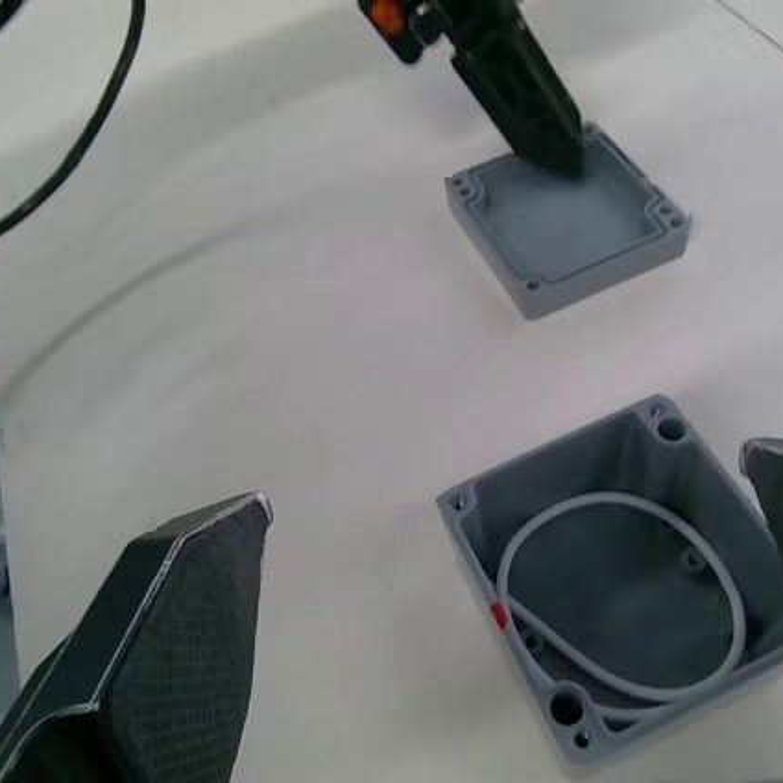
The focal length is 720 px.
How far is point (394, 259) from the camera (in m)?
0.293
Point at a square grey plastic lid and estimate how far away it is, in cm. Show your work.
Position in the image: (556, 239)
Endpoints: (483, 252), (649, 179)
Apparent size = √((649 - 483)² + (252 - 179)²) = 181 px
Physical size ≈ 7.3 cm
Depth = focal length × physical size / apparent size = 720 × 7.3 / 181 = 29.0 cm
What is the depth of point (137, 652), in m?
0.065
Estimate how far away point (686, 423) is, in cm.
18.5
